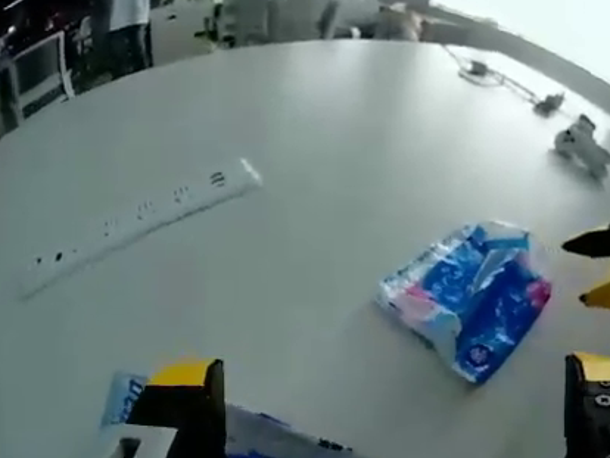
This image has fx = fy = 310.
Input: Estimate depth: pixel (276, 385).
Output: The depth is 181 millimetres.
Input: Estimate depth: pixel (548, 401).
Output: The depth is 151 millimetres.
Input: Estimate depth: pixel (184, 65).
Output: The depth is 639 millimetres.
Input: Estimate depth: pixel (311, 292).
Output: The depth is 231 millimetres.
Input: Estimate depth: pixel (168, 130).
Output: The depth is 407 millimetres.
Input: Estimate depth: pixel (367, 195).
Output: The depth is 312 millimetres.
